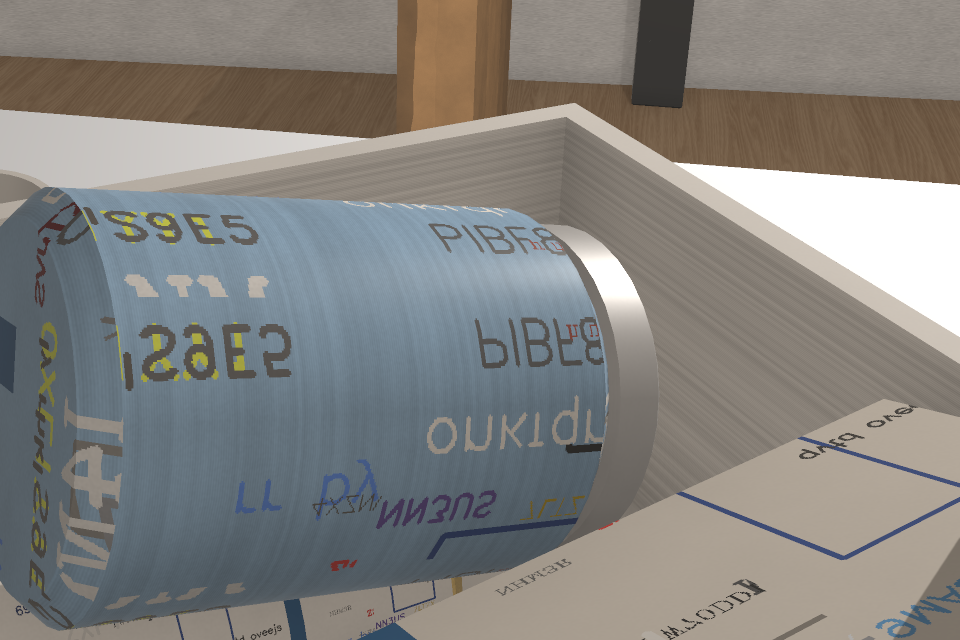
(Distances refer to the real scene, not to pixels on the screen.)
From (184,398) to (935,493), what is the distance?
0.456ft

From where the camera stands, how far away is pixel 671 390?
1.385ft

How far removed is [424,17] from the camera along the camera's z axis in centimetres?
176.5

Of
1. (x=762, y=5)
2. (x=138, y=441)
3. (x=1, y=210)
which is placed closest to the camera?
(x=138, y=441)

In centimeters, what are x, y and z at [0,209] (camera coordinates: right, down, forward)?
(-12.8, -2.9, 36.7)

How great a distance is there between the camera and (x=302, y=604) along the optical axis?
33.8cm

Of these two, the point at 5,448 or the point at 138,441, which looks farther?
the point at 5,448

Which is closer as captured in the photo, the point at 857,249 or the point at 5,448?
the point at 5,448

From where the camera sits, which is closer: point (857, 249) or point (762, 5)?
point (857, 249)

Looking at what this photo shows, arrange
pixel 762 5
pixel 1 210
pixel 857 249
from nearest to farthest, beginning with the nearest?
pixel 1 210
pixel 857 249
pixel 762 5

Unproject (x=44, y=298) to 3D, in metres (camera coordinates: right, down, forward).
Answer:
(-0.079, -0.004, 0.251)

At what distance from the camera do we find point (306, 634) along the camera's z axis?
339mm

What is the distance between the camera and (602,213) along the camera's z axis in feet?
1.43

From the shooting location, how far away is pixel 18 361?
0.27m

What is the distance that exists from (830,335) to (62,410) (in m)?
0.20

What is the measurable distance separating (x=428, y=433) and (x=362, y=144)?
0.17 m

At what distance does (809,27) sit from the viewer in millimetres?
2818

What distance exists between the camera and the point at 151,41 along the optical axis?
288.1 centimetres

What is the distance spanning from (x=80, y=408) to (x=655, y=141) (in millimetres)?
2451

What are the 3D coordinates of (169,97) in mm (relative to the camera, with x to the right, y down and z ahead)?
(-615, -441, 2735)

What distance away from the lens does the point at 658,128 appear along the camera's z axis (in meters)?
2.69

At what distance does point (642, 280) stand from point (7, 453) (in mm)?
211

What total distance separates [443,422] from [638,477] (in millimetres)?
60
